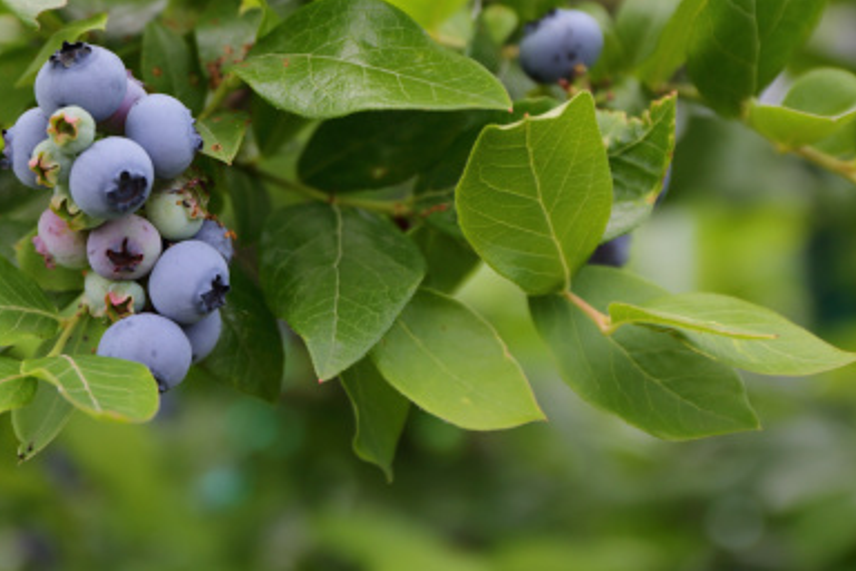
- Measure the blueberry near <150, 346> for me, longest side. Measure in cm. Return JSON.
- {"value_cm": 1.4}
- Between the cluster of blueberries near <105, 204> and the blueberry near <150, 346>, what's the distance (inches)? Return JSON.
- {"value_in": 0.9}
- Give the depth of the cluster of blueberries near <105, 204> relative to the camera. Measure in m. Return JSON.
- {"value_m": 0.247}
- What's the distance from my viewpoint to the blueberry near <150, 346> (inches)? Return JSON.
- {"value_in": 9.9}
